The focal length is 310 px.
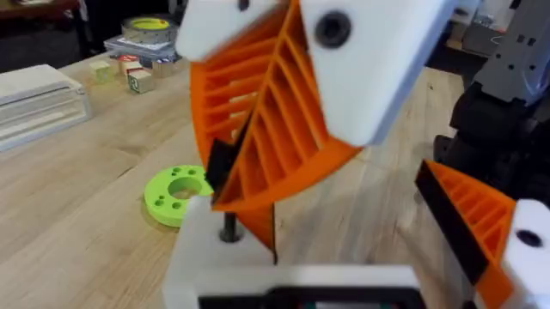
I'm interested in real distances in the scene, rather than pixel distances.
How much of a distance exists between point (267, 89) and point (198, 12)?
0.048m

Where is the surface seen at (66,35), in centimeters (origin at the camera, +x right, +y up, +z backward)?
(-198.1, 117.4, -300.6)

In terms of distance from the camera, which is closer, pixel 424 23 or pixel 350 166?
pixel 424 23

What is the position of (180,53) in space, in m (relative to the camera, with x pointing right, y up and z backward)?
(-0.044, 0.049, -0.148)

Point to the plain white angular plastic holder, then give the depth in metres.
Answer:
(206,257), 0.117 metres

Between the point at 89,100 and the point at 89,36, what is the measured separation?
2381 mm

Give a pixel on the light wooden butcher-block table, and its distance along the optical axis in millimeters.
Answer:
(77, 197), 359 millimeters

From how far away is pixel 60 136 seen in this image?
0.441 meters

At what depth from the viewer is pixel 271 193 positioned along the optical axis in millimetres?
126

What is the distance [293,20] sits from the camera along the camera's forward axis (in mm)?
117

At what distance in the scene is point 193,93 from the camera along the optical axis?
152 mm

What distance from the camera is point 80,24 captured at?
7.734 feet

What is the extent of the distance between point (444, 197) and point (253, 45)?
5.03 inches

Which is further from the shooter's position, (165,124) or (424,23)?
(165,124)

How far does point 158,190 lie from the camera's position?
355 millimetres

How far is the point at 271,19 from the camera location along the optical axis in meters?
0.127

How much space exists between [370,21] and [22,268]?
352 mm

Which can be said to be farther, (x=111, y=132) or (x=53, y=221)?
(x=111, y=132)

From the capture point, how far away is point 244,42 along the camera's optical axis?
0.443 ft
